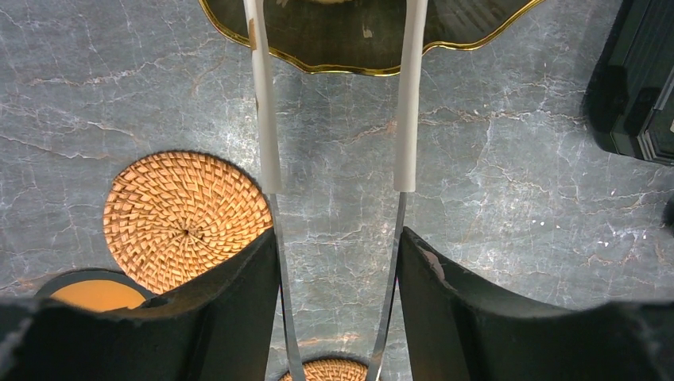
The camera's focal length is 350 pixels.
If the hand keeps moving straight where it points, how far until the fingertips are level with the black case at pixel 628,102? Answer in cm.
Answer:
~7.8 cm
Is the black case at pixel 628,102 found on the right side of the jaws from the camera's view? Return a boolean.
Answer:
true
